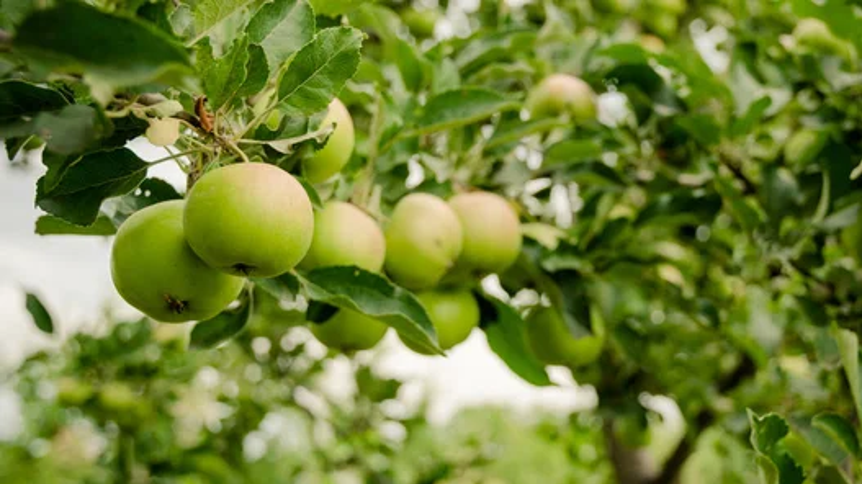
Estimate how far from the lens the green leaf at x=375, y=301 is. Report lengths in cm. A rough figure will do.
That's 73 cm.
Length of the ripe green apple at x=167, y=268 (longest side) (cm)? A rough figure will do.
I make the ripe green apple at x=167, y=268 about 7 cm.
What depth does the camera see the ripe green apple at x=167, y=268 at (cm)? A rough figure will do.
The ripe green apple at x=167, y=268 sits about 68 cm away.
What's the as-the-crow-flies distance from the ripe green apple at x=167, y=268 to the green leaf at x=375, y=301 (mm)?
117 mm
